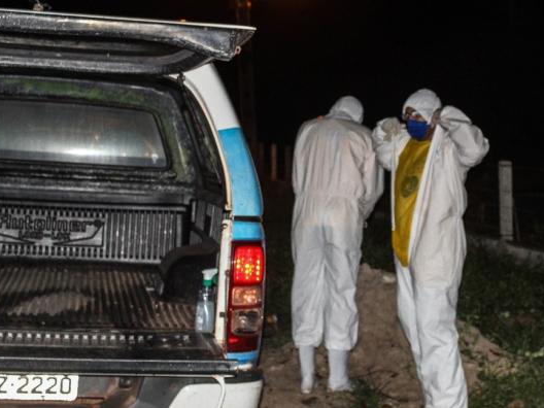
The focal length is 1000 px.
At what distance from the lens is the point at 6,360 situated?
3.96 metres

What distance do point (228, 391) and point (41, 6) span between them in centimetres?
191

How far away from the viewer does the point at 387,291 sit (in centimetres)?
767

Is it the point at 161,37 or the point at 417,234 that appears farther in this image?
the point at 417,234

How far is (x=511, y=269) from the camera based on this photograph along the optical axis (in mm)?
9419

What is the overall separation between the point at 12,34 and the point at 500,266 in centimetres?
654

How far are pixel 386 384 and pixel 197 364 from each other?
111 inches

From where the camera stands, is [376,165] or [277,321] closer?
[376,165]

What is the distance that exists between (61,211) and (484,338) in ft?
9.74

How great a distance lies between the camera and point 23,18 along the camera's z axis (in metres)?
3.79

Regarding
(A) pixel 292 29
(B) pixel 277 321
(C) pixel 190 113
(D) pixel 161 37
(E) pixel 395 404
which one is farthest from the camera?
(A) pixel 292 29

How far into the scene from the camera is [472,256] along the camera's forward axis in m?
10.0

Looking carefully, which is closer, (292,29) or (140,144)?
(140,144)

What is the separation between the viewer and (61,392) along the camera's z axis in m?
4.10

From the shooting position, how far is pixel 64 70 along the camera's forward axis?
429 cm

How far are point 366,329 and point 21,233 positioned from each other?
279 centimetres

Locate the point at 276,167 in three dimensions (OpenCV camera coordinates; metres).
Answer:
(0.12, -0.98, 26.72)

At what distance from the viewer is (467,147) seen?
5.39 m

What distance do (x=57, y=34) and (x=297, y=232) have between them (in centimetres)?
298

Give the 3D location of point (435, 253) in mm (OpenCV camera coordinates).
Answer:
(892, 273, 5438)

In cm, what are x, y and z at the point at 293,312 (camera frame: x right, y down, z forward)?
(14, 73, 666)

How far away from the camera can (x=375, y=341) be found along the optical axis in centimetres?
733

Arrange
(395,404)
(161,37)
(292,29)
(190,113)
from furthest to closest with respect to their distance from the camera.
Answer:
(292,29) → (395,404) → (190,113) → (161,37)
